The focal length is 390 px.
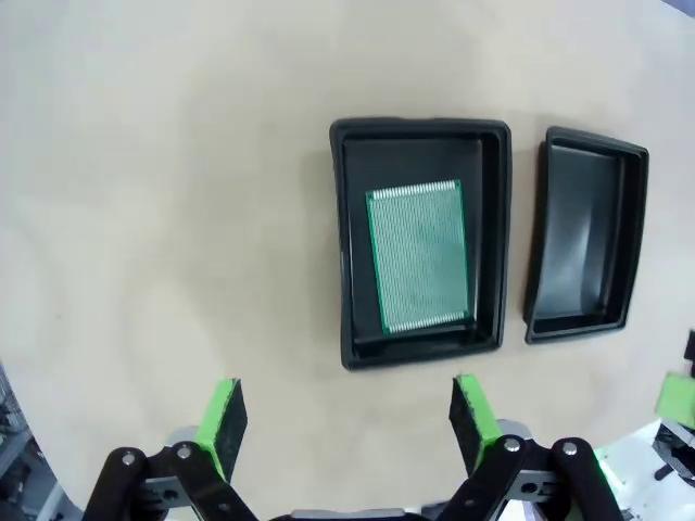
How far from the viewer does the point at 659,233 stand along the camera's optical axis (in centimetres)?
35.1

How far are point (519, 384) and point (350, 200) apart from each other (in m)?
0.26

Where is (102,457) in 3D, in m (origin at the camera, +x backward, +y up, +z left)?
(-0.336, -0.213, 0.272)

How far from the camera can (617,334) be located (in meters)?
0.38

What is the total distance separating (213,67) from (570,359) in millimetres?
446

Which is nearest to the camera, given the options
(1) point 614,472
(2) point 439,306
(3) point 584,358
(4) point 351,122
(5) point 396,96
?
(4) point 351,122

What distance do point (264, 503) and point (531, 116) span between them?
1.559 ft

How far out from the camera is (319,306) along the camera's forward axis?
0.32m

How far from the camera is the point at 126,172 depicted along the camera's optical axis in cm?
27.0

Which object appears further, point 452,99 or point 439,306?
point 439,306

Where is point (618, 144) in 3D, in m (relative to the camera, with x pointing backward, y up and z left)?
(-0.286, 0.111, -0.249)

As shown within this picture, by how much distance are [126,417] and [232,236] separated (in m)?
0.22

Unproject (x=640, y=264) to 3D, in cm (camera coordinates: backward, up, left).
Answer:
(-35.7, 0.2, -33.3)

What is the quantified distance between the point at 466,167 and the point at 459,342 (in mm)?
147

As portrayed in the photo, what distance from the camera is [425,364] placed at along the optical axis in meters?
0.35

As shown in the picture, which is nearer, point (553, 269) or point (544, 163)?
point (544, 163)

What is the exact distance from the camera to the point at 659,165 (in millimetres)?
329

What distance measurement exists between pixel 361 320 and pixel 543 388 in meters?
0.23

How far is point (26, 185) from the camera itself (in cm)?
25.7

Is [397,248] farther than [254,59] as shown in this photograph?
Yes

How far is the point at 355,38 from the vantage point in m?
0.27

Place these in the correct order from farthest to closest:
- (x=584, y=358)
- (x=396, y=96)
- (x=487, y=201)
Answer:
(x=584, y=358) → (x=487, y=201) → (x=396, y=96)

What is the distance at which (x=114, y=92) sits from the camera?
0.25 metres
